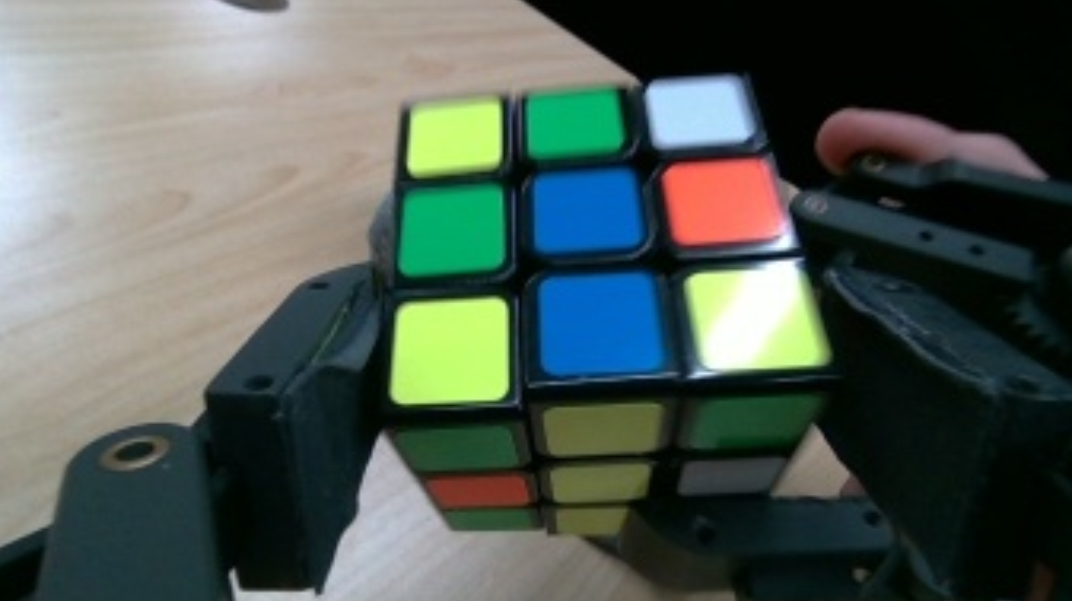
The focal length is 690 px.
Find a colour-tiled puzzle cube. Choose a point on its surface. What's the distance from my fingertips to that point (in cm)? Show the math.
Where the fingertips would meet: at (592, 311), depth ≈ 11.2 cm
Colour-tiled puzzle cube: at (609, 364), depth ≈ 7.9 cm
Forward = object depth - fingertip depth = 7.9 - 11.2 = -3.3 cm
Right of the fingertips ≈ -0.1 cm
Down from the fingertips ≈ 0.5 cm
Distance = √(forward² + right² + down²) = √((-3.3)² + (-0.1)² + 0.5²) = 3.3 cm
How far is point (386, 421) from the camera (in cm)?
8.3
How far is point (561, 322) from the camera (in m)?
0.082
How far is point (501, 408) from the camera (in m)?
0.079
